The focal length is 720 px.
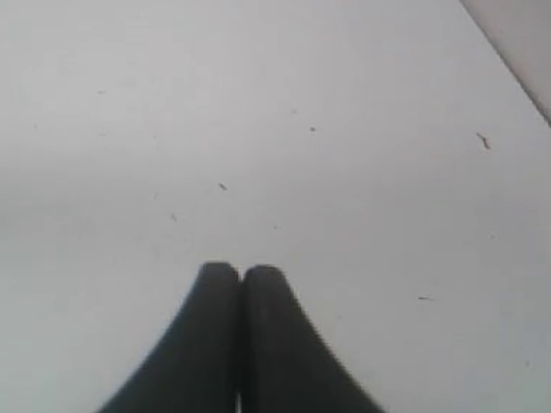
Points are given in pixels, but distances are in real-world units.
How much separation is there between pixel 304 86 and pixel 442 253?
14.8 cm

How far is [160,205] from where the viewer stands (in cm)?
36.0

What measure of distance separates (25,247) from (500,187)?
0.26 meters

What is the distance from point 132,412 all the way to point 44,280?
255 mm

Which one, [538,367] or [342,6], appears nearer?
[538,367]

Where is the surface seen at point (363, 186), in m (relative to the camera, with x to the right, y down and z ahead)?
(0.048, -0.011, 0.395)

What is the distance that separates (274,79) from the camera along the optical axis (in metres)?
0.46

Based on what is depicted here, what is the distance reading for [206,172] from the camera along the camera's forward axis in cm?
38.3

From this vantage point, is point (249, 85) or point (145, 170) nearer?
point (145, 170)

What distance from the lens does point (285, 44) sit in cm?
49.3

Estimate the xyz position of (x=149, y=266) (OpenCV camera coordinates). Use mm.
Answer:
(-57, 27, 331)

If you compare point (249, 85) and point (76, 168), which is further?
point (249, 85)

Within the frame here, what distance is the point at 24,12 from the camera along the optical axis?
0.47 metres

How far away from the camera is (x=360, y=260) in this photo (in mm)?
355

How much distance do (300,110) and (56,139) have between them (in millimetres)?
146

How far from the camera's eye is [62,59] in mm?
439

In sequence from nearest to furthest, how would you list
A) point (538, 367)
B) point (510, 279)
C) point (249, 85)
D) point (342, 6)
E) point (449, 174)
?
point (538, 367) < point (510, 279) < point (449, 174) < point (249, 85) < point (342, 6)

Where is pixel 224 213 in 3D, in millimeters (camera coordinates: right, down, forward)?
(-26, 4, 363)

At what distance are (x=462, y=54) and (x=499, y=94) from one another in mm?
48

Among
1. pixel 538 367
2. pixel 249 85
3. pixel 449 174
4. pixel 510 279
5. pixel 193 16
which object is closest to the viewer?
pixel 538 367

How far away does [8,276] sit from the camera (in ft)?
1.03

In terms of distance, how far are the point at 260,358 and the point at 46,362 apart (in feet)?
0.72

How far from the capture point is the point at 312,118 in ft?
1.42
